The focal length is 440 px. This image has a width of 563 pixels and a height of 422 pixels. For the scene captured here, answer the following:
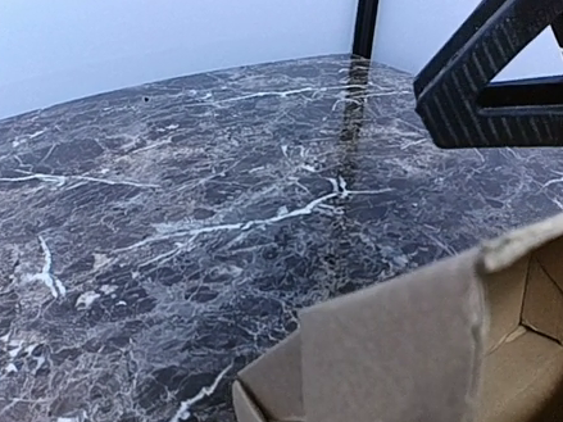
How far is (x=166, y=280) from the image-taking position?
261 mm

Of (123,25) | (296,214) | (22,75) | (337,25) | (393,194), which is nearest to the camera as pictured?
(296,214)

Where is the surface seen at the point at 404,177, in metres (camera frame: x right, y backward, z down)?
(0.111, -0.386, -0.030)

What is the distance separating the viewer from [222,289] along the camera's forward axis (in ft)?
0.846

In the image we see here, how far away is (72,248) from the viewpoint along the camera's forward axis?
28.1cm

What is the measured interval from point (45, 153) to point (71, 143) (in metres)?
0.030

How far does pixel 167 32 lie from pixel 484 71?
596mm

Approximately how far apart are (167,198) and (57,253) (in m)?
0.098

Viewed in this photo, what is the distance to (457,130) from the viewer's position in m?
0.108

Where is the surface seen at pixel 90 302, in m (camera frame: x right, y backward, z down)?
(-0.114, -0.242, 0.053)

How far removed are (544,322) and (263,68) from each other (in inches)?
22.38

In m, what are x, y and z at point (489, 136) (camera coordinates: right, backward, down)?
(0.054, -0.105, -0.020)

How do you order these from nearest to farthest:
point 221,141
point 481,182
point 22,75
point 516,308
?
point 516,308, point 481,182, point 221,141, point 22,75

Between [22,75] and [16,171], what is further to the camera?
[22,75]

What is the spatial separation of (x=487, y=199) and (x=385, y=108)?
0.221 meters

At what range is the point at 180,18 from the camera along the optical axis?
1.984 feet

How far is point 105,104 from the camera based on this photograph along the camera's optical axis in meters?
0.512

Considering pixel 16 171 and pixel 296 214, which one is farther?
pixel 16 171

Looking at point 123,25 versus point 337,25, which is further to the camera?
point 337,25

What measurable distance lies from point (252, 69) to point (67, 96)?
281mm

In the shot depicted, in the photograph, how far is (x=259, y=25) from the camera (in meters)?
0.696

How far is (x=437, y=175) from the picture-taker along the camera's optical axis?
15.59 inches

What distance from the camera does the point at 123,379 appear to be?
0.655 feet
